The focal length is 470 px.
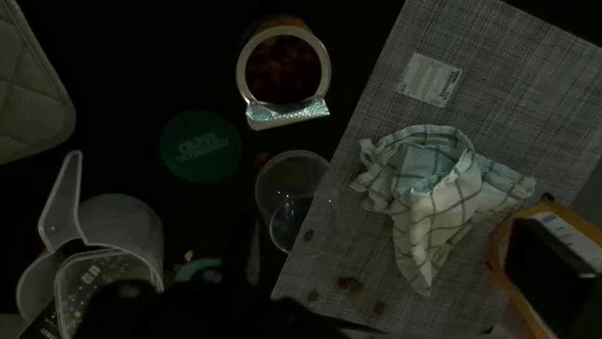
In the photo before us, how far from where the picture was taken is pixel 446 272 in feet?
2.11

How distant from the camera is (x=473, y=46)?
1.645 ft

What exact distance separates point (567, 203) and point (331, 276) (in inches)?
12.77

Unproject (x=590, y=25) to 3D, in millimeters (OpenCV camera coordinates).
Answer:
(310, -154, 509)

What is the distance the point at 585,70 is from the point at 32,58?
22.81 inches

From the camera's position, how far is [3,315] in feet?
1.90

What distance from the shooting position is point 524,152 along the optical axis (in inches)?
22.47

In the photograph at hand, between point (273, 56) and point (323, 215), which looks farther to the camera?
point (323, 215)

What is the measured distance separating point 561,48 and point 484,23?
0.10 m

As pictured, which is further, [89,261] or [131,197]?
[131,197]

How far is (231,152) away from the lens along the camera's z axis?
515 millimetres

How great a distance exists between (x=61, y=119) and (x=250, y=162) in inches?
7.80

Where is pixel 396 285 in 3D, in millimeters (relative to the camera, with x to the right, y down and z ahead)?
(131, 161, 642)

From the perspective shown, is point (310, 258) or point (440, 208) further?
point (310, 258)

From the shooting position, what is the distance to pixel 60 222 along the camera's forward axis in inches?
16.58

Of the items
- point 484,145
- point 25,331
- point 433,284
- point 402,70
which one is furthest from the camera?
point 433,284

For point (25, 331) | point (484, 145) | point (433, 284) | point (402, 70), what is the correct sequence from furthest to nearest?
point (433, 284)
point (484, 145)
point (402, 70)
point (25, 331)

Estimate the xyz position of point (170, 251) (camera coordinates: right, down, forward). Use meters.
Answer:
(-0.160, 0.100, 0.565)

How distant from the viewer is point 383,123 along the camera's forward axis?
52.7 cm

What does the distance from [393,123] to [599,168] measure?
0.35 meters

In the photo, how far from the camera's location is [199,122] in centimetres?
49.4

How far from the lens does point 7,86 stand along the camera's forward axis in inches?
17.52

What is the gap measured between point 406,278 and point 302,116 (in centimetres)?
28.6
